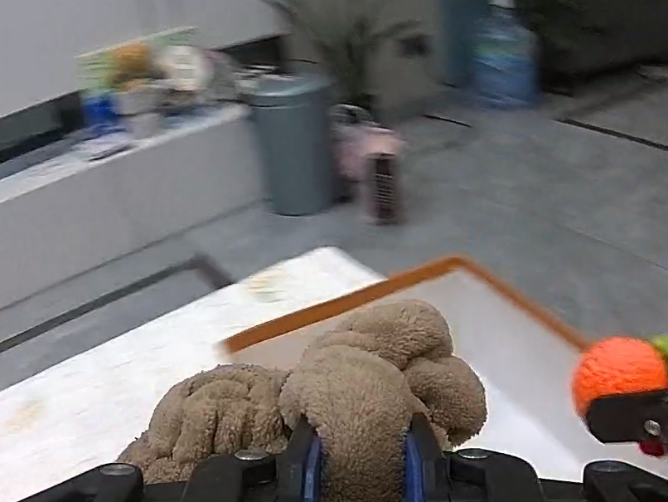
[request] Planning a pinch grasp on the grey bin: how wide is it?
[reply] around 0.21 m
[request] Work out how long the grey bin is.
[reply] around 0.41 m
